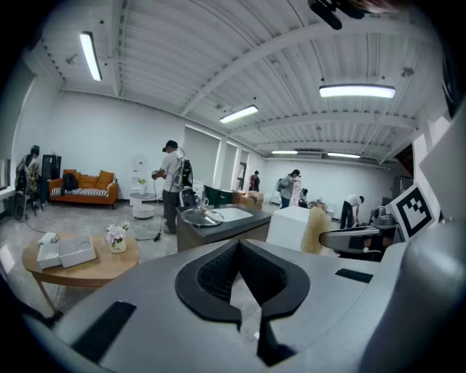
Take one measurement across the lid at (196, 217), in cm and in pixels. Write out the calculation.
Actual span ~ 29.9 cm
Edge pixels: (181, 217), (223, 217)
Span in the image = 223 - 181 = 42 px
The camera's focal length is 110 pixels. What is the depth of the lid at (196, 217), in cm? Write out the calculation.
Depth = focal length * actual span / span in the image = 110 * 29.9 / 42 = 78.3 cm
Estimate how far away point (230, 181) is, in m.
4.97
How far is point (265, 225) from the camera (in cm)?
102.0
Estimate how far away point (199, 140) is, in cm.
359.9
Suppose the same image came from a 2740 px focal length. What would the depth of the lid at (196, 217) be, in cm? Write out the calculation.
Depth = focal length * actual span / span in the image = 2740 * 29.9 / 42 = 1950.6 cm
